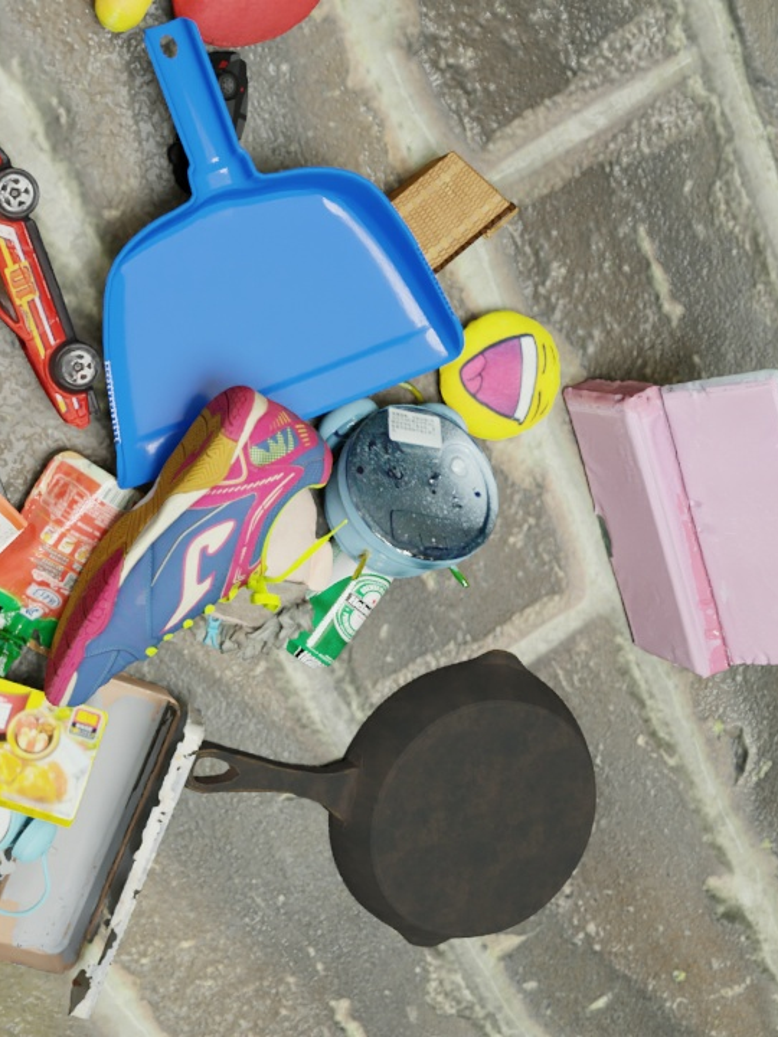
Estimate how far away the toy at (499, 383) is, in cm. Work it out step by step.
Opposite edges: (498, 310), (498, 440)
Physical span ≈ 9.5 cm
Apparent span = 440 - 310 = 130 px
Focal length ≈ 1320 px
Depth = focal length × physical span / apparent span = 1320 × 9.5 / 130 = 96.5 cm
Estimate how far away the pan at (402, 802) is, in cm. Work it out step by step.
Opposite edges: (192, 789), (540, 678)
Physical span ≈ 27.7 cm
Apparent span = √((540 - 192)² + (789 - 678)²) = 365 px
Depth = focal length × physical span / apparent span = 1320 × 27.7 / 365 = 100.2 cm
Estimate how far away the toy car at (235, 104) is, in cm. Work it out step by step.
Opposite edges: (242, 57), (182, 192)
Physical span ≈ 9.6 cm
Apparent span = √((242 - 182)² + (192 - 57)²) = 148 px
Depth = focal length × physical span / apparent span = 1320 × 9.6 / 148 = 85.6 cm
